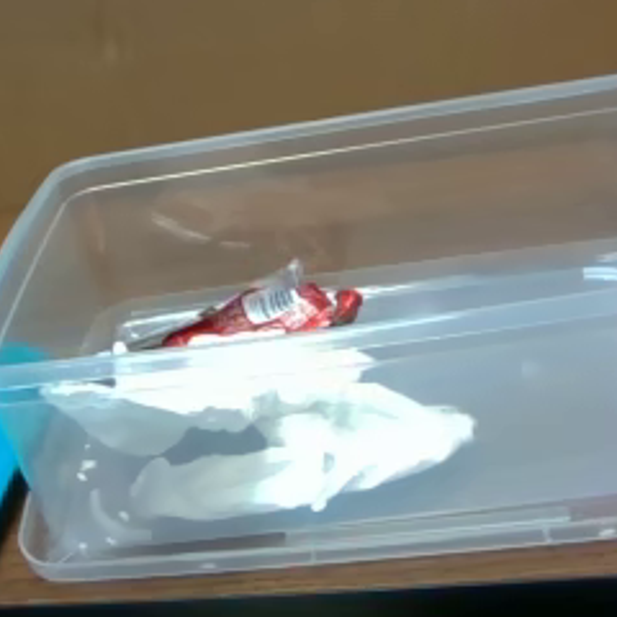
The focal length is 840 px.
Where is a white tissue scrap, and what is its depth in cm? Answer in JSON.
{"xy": [363, 440], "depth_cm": 30.6}
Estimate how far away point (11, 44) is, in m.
0.607
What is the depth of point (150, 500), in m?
0.311
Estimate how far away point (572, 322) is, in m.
0.253
